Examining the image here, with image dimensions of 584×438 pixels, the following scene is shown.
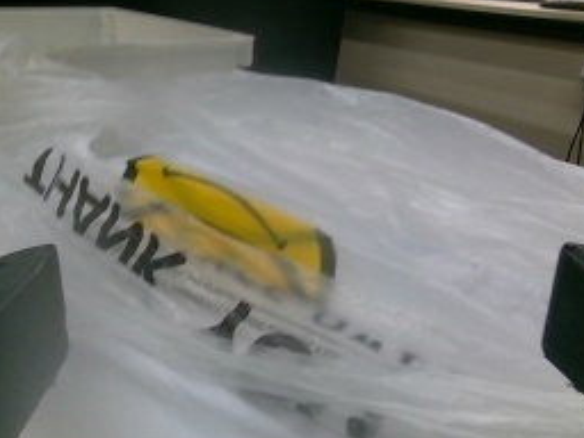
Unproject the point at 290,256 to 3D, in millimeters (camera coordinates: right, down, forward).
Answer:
(-1, 15, 203)

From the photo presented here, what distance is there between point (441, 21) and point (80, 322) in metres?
1.512

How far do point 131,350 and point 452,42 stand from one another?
4.921 feet

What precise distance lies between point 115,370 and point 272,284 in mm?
70

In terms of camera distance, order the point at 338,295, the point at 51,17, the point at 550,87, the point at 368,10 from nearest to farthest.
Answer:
the point at 338,295
the point at 51,17
the point at 550,87
the point at 368,10

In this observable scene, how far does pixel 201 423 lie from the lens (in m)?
0.170

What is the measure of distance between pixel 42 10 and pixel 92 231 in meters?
0.473

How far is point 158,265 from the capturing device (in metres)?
0.212

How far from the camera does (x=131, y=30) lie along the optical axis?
588 mm

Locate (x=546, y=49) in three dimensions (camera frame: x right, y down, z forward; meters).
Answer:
(0.664, -0.445, 1.345)

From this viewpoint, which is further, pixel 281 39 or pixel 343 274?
pixel 281 39

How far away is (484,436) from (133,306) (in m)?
0.141

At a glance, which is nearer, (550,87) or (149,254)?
(149,254)

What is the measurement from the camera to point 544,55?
1353mm

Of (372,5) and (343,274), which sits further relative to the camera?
(372,5)

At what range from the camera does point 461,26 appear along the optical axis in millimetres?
1452

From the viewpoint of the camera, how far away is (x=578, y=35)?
1.288 m

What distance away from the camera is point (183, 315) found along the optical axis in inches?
7.85

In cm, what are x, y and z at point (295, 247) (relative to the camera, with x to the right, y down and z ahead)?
(0.1, 1.2, 20.4)

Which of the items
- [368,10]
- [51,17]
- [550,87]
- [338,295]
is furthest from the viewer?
[368,10]

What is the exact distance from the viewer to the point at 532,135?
4.708 ft

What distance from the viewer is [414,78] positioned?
1.592 m

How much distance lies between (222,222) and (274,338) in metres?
0.055
